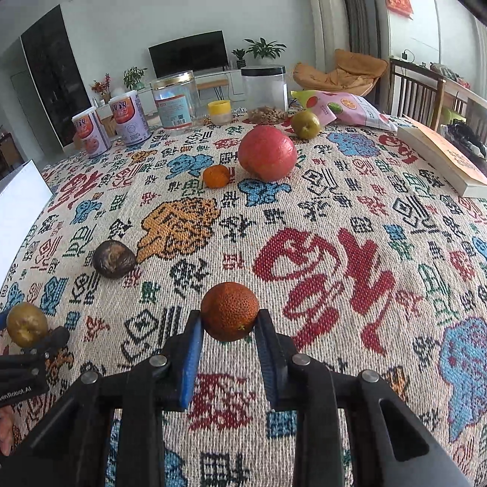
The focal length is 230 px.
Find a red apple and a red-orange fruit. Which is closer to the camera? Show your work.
Red apple: pixel (266, 153), depth ≈ 22.0 cm
Red-orange fruit: pixel (229, 308), depth ≈ 10.9 cm
Compare the depths: 10.9 < 22.0
Answer: red-orange fruit
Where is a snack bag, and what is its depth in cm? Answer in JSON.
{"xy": [350, 109], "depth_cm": 31.9}
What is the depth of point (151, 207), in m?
0.27
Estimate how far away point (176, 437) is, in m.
0.11
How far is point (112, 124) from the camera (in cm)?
212.5
